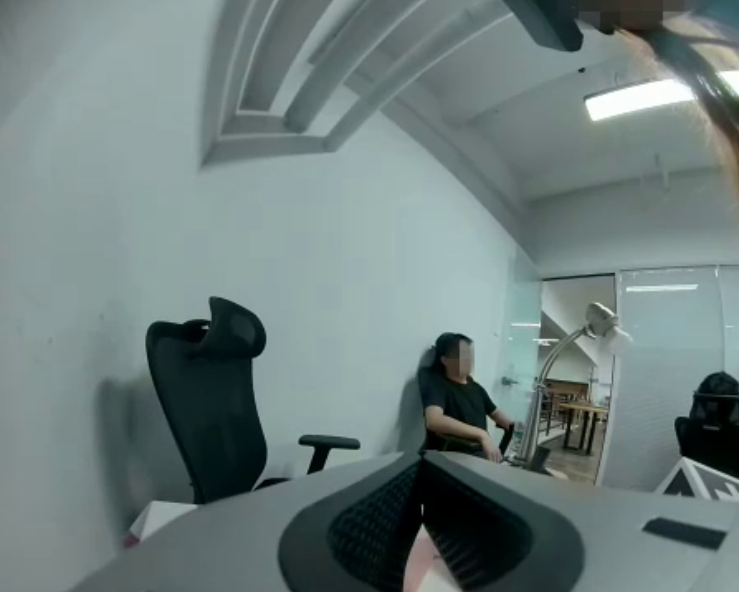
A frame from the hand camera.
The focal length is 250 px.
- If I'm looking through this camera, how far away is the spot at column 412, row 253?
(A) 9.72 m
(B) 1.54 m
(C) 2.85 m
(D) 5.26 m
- B
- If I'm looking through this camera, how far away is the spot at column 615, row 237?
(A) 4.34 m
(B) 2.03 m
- B
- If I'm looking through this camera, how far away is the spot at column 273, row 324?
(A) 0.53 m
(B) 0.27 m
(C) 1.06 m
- C
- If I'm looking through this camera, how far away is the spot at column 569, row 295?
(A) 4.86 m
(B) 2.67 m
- B
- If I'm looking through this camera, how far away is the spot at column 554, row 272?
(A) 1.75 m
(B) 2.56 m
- B
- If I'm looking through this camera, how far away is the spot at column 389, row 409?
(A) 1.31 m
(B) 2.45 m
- A
